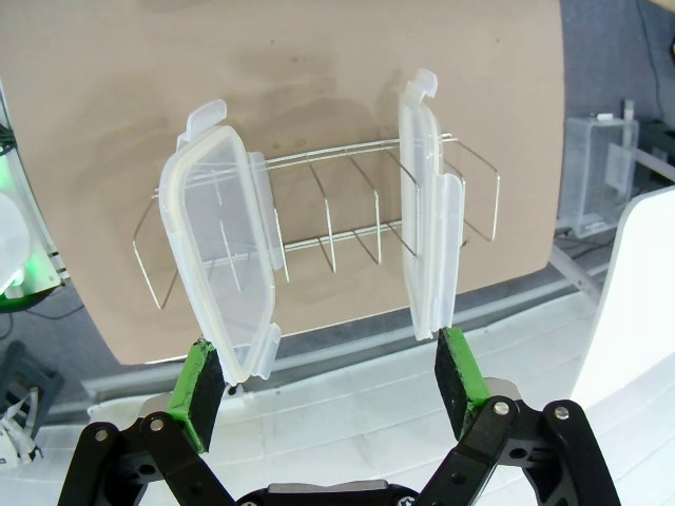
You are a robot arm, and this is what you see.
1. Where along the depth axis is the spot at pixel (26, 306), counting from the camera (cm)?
48.7 cm from the camera.
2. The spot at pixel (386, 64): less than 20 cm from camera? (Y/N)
N
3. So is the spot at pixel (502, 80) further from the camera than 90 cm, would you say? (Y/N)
N
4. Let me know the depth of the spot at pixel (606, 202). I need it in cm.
It's about 153.5 cm away.
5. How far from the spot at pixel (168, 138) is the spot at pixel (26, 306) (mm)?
Around 448 mm.
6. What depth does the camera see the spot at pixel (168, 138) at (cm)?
32.3 cm from the camera.
